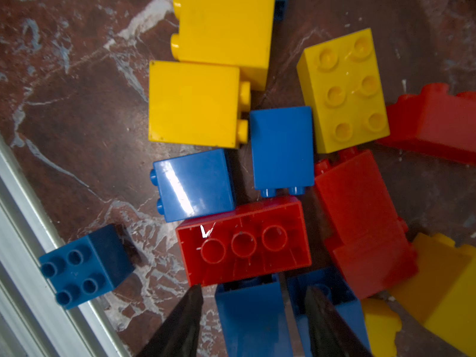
Question: Knock the small yellow brick at (200, 97) into the blue lego at (87, 268): which way does the blue lego at (87, 268) go on camera, left or right?
Answer: left

Question: Seen from the camera, does reaching the blue lego at (87, 268) from its left put the hand between the yellow lego at (461, 296) and the blue lego at (87, 268)?
Answer: no

Question: To stack the yellow lego at (461, 296) on top of the small yellow brick at (200, 97), which way across the picture must the yellow lego at (461, 296) be moved, left or right?
Answer: left

